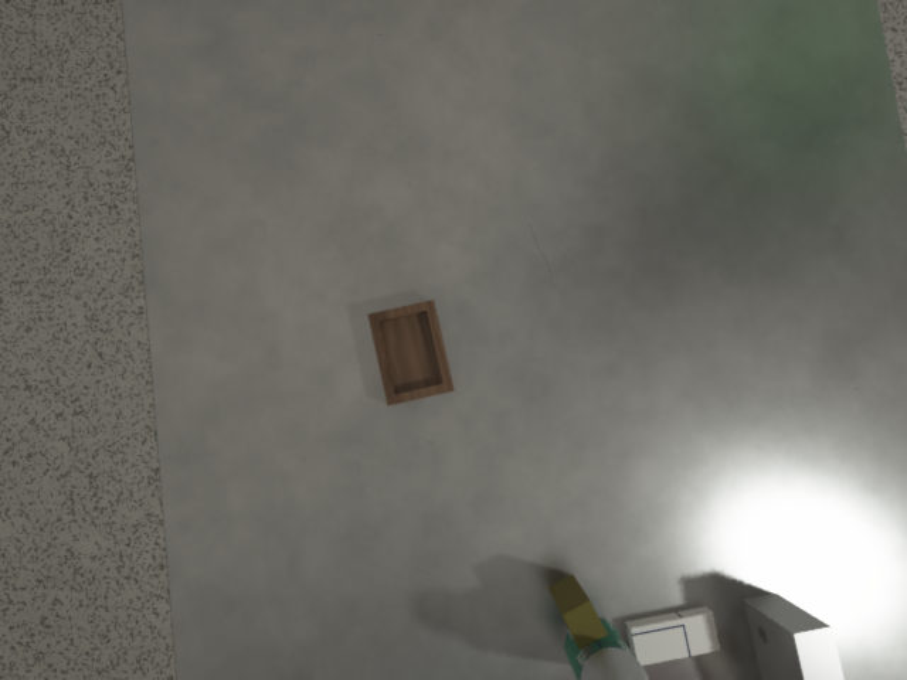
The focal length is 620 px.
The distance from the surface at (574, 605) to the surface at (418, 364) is 23.8 centimeters.
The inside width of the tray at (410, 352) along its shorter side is 4.4 centimeters.
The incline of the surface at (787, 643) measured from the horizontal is 90°.
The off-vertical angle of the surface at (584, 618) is 90°.
